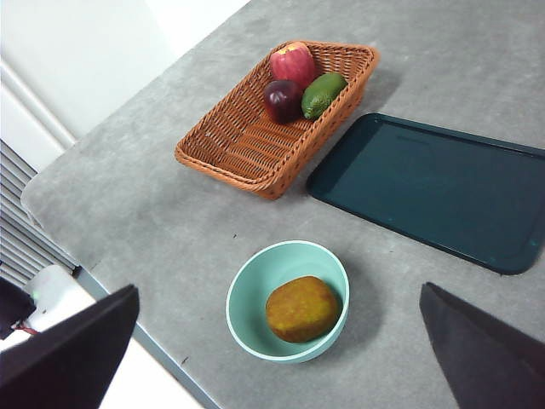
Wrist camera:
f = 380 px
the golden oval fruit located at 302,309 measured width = 2.7 inches
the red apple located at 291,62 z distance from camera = 22.8 inches
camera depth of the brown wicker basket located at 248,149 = 23.1 inches
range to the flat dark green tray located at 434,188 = 17.5 inches
